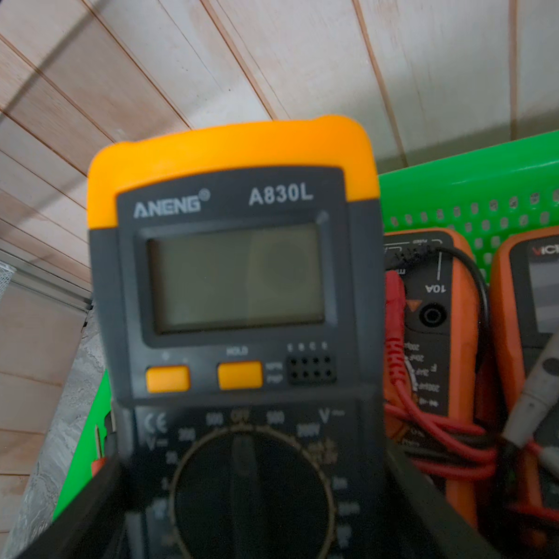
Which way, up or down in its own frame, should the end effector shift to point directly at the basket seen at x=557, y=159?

up

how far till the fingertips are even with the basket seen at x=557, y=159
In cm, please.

7cm

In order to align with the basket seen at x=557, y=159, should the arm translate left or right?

right

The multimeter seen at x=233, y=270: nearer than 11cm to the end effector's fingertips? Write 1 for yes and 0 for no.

1

